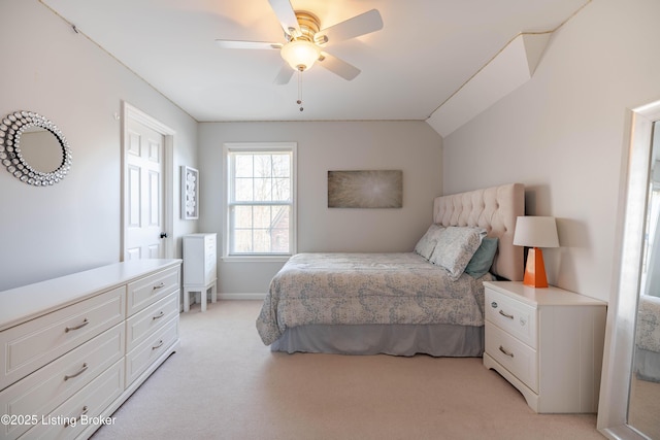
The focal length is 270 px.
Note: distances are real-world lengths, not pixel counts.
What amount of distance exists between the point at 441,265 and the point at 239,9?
100 inches

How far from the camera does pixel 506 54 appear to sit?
7.22 feet

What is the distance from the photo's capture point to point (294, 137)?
385 cm

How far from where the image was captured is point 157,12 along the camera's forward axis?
1.80 meters

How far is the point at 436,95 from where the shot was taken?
10.0ft

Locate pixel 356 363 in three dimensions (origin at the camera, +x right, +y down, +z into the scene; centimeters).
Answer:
(21, 116, 221)

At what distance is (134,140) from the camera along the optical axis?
2695mm

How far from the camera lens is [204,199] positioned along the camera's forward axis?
12.7ft

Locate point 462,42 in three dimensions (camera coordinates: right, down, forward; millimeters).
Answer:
(1031, -1380, 2113)

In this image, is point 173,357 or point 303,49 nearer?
point 303,49

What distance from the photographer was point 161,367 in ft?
6.95

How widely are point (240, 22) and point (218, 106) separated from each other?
5.46 feet

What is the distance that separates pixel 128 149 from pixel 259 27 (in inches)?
66.6

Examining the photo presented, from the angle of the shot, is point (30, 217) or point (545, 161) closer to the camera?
point (30, 217)

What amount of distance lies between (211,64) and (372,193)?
2.39 m

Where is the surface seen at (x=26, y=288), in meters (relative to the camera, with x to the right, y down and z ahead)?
(-1.64, 0.37, 1.47)

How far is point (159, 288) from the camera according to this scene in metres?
2.06

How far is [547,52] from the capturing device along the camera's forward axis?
6.69 feet

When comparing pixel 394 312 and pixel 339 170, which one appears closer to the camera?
pixel 394 312

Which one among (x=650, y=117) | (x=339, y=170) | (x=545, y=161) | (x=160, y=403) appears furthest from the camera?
(x=339, y=170)

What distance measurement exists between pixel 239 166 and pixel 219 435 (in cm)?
328

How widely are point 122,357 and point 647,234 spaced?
3026 millimetres

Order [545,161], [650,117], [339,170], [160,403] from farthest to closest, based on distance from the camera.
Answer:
[339,170] > [545,161] > [160,403] > [650,117]
